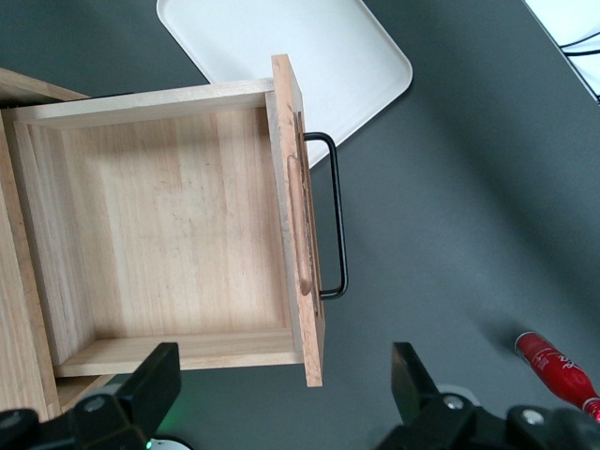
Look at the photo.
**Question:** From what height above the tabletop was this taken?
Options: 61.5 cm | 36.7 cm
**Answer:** 61.5 cm

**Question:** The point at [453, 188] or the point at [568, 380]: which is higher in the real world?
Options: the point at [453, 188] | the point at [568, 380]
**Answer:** the point at [568, 380]

